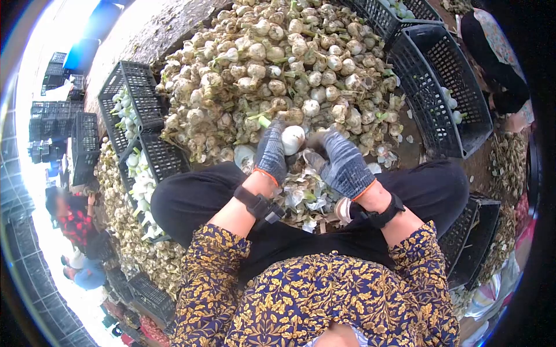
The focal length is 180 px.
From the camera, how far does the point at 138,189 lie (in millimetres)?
618

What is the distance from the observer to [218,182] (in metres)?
0.36

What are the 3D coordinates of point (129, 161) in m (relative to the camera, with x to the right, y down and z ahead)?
(-0.651, -0.053, 0.645)

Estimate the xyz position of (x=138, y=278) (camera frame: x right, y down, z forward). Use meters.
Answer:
(-1.181, 0.958, 1.070)

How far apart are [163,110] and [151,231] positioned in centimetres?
60.6

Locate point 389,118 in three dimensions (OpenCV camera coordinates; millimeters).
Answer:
(424, -192, 499)

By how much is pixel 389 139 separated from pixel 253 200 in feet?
1.91

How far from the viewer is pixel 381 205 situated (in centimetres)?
23.5

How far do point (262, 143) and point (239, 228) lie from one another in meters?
0.15

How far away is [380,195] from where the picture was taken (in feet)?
0.79

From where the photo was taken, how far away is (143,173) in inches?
23.61

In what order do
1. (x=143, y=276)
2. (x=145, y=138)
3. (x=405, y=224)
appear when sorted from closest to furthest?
(x=405, y=224)
(x=145, y=138)
(x=143, y=276)

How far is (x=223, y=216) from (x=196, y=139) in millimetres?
470

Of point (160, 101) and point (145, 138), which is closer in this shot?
point (145, 138)

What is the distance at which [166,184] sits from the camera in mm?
295

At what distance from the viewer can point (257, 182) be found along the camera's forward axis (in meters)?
0.30

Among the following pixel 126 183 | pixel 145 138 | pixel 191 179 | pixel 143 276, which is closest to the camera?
pixel 191 179

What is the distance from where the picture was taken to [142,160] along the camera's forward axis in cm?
60.3

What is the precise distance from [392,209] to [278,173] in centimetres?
20.6

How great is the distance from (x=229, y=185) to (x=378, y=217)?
29.8cm

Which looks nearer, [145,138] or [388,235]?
[388,235]

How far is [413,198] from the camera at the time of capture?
23.0cm
